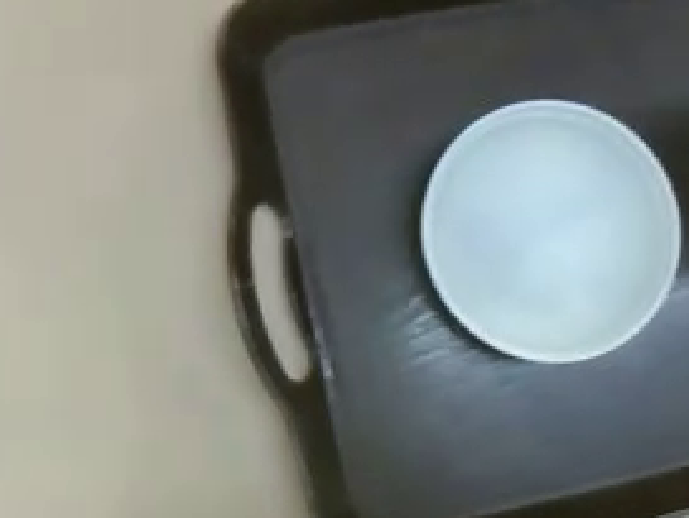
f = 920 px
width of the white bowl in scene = 12.5 centimeters
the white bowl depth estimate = 42.9 centimeters
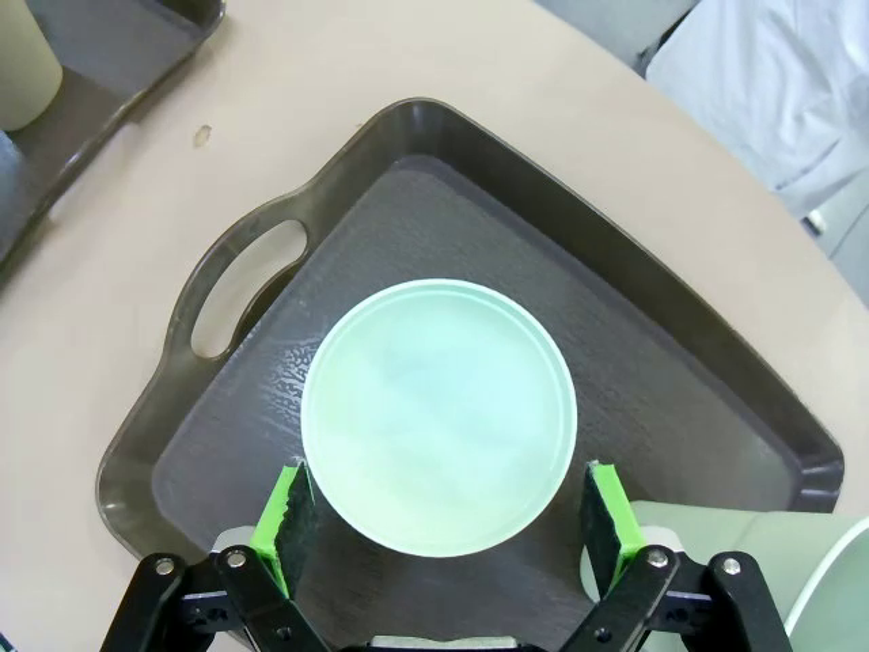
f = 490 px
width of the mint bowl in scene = 11.2 centimeters
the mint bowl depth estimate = 21.7 centimeters
